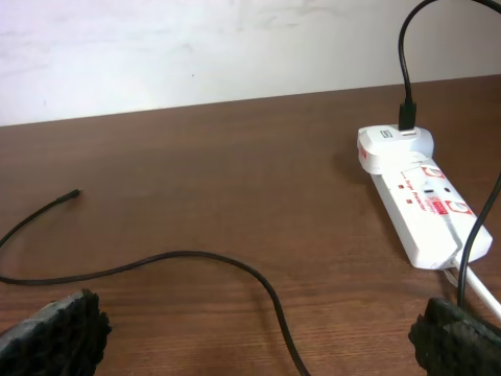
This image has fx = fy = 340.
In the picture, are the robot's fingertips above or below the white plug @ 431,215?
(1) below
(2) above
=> (1) below
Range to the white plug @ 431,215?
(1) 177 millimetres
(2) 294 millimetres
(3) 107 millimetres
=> (2) 294 millimetres
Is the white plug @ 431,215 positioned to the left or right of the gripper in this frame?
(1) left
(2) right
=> (2) right
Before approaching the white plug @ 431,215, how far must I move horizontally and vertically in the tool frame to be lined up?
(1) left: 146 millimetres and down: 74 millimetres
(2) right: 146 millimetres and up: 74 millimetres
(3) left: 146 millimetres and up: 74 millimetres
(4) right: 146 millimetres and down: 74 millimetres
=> (4) right: 146 millimetres and down: 74 millimetres
